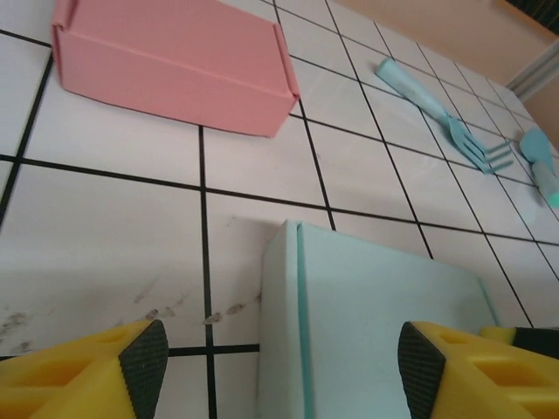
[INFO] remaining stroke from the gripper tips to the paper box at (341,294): 7.1 centimeters
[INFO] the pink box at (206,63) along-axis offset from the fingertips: 17.7 centimeters
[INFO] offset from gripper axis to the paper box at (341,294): Right 3.0 centimeters / down 4.4 centimeters
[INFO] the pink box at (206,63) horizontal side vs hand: Left
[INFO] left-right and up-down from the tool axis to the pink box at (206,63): Left 4.9 centimeters / up 5.9 centimeters
